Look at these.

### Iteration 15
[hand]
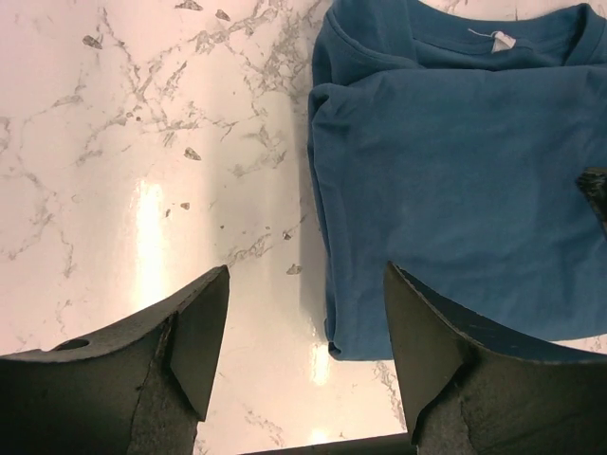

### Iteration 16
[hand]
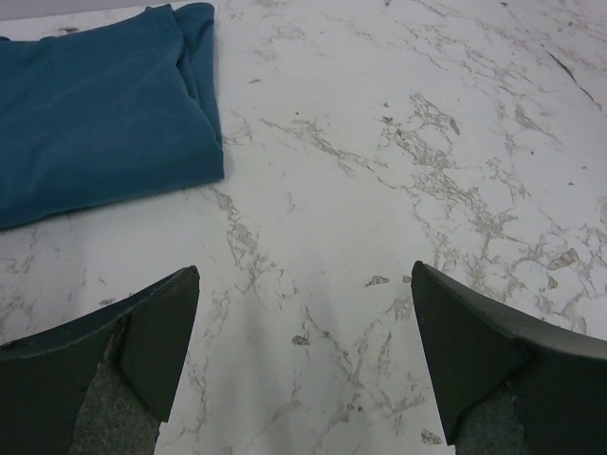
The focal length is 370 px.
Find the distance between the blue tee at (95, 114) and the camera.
Around 28.4 cm.
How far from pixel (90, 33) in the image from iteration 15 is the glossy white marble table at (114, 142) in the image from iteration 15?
It's about 6.4 cm.
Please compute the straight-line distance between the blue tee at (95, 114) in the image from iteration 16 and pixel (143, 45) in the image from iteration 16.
Close to 10.5 cm.
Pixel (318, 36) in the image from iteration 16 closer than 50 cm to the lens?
yes
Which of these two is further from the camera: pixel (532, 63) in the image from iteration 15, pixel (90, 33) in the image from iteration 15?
pixel (532, 63) in the image from iteration 15
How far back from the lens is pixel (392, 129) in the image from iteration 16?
Close to 31.5 cm.
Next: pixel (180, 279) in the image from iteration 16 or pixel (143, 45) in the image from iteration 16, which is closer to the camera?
Pixel (180, 279) in the image from iteration 16 is nearer.
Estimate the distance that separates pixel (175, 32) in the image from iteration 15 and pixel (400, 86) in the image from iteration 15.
They're about 14.3 cm apart.
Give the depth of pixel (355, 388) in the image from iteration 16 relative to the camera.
About 20.6 cm from the camera.
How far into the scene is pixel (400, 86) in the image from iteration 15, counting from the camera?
22.7 cm from the camera.
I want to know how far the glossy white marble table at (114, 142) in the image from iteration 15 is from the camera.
I'd say 22.9 cm.
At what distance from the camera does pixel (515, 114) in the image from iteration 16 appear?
Approximately 32.2 cm.
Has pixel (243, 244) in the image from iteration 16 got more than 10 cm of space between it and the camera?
yes
